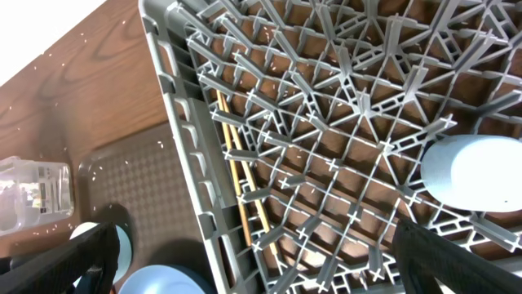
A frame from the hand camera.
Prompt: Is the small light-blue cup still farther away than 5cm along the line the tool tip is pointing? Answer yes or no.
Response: Yes.

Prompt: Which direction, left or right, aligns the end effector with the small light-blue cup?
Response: Right.

